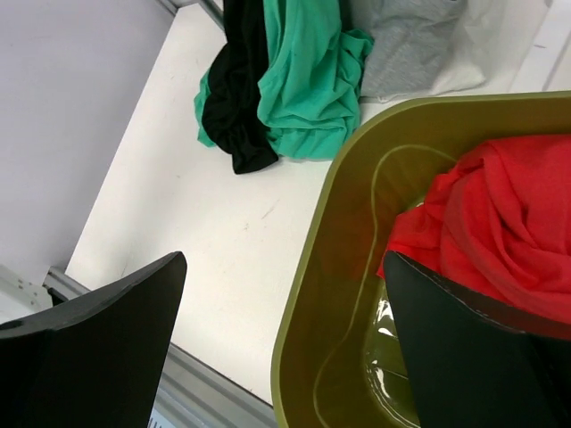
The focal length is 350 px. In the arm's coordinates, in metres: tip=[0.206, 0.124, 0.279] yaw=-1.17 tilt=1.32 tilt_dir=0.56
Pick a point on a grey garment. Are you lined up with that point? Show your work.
Grey garment: at (411, 31)
Going straight down, the gripper lands at: (417, 318)
Error right in the image ≈ 0.053 m
Error up in the image ≈ 0.291 m
Image right, in the arm's axes = (cos(yaw), sin(yaw)) = (cos(-1.17), sin(-1.17)) = (0.390, -0.921)
Image up, in the arm's axes = (-sin(yaw), cos(yaw)) = (0.921, 0.390)
Move = error right × image right + error up × image up = 0.053 × (0.390, -0.921) + 0.291 × (0.921, 0.390) = (0.289, 0.065) m
New position = tip + move = (0.206, 0.124) + (0.289, 0.065) = (0.495, 0.189) m
Distance to move = √(0.289² + 0.065²) = 0.296 m
Lined up (within 0.02 m)? 0.296 ≥ 0.02, so no
